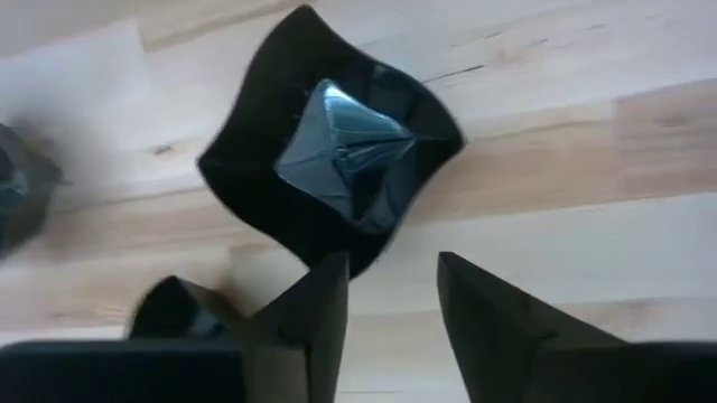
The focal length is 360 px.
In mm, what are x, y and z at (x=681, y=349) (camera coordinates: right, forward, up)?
(31, 35, -14)

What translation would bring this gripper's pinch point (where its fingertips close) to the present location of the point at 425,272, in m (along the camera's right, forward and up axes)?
(0.022, 0.072, -0.016)

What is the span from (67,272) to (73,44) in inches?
5.84

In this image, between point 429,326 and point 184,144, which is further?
point 184,144

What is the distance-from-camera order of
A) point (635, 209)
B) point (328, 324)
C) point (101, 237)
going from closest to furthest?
1. point (328, 324)
2. point (635, 209)
3. point (101, 237)

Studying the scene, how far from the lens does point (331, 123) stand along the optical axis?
17.1cm

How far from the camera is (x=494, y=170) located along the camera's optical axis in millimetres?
166

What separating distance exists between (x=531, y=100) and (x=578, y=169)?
0.119 feet

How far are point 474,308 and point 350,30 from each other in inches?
5.72

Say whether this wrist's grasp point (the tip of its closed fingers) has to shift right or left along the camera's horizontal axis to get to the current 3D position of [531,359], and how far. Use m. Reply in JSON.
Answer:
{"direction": "right", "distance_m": 0.017}

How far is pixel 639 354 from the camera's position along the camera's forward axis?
3.9cm

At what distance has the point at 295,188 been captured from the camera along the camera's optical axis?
0.181 m

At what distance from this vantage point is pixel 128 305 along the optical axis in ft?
0.771

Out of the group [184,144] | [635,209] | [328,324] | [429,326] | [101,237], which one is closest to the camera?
[328,324]

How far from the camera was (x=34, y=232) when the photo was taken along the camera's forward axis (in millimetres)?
241

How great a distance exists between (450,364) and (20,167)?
10.51 inches

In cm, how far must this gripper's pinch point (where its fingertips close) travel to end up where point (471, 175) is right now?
7.9

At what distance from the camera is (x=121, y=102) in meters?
0.214

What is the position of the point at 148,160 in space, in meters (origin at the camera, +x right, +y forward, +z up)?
(-0.126, 0.215, 0.026)

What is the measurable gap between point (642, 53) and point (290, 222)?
0.163 m

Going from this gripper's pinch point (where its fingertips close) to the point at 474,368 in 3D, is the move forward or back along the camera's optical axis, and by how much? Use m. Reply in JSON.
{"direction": "back", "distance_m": 0.029}

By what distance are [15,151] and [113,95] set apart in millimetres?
68

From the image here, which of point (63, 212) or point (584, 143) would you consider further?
point (63, 212)

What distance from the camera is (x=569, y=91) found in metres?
0.153

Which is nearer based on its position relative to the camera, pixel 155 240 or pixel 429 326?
pixel 429 326

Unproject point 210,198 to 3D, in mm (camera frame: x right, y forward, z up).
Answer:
(-86, 208, 3)

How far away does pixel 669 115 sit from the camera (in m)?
0.145
